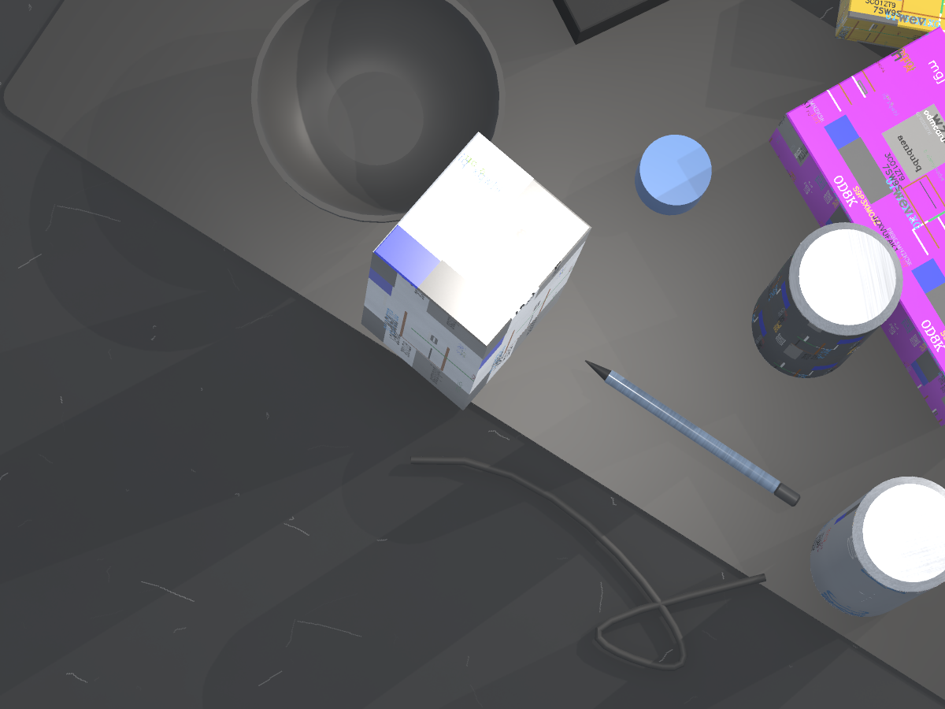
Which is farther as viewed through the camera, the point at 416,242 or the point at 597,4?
the point at 597,4

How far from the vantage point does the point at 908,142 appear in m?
1.706

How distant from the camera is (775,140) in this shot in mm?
1751

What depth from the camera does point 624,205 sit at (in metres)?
1.755

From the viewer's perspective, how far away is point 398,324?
166.0 centimetres

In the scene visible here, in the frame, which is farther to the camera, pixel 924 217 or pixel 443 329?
pixel 924 217

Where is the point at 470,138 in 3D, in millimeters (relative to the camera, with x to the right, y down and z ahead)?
(-1, -107, 1735)

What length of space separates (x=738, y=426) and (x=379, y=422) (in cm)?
17.7

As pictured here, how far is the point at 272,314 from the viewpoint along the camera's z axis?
68.37 inches

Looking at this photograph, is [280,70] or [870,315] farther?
[280,70]

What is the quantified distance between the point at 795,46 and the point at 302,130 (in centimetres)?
25.3

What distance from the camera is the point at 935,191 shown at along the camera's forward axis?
5.587ft

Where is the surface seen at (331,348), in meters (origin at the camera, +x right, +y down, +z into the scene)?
(-0.070, -0.003, 1.736)

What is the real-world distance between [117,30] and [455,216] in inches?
10.92

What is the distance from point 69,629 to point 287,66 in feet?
0.971

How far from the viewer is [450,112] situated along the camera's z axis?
1.748m

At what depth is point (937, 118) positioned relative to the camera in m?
1.709

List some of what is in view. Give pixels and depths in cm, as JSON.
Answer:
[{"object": "pen", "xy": [697, 435], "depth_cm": 173.0}]
